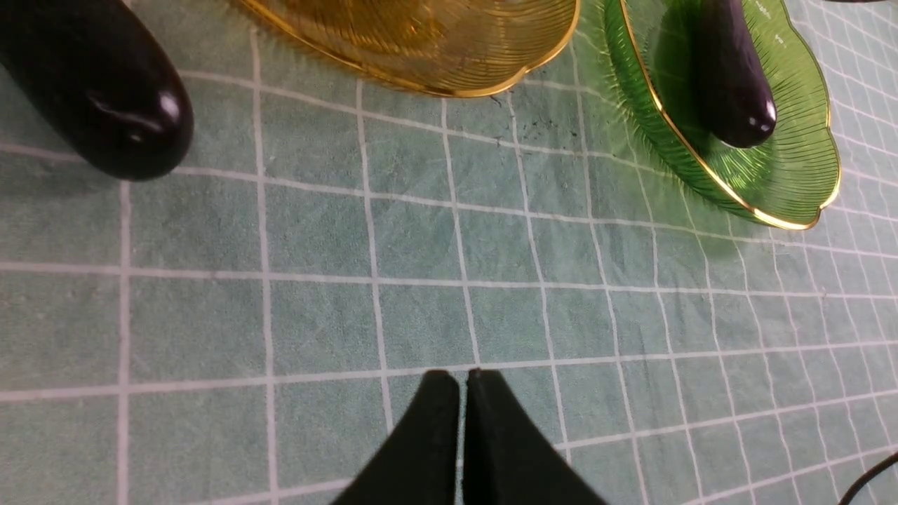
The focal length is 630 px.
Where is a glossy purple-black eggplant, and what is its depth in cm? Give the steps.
Location: (88, 65)
Endpoints: (45, 119), (149, 32)
Apparent size = sqrt((149 - 45)^2 + (119 - 32)^2) = 136 px
Real size: about 4.2 cm
Distance = focal length * real size / apparent size = 630 * 4.2 / 136 = 19.5 cm
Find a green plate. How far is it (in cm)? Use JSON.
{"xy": [772, 181], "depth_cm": 47.4}
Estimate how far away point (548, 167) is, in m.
0.344
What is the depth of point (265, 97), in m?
0.258
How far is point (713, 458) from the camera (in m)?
0.356
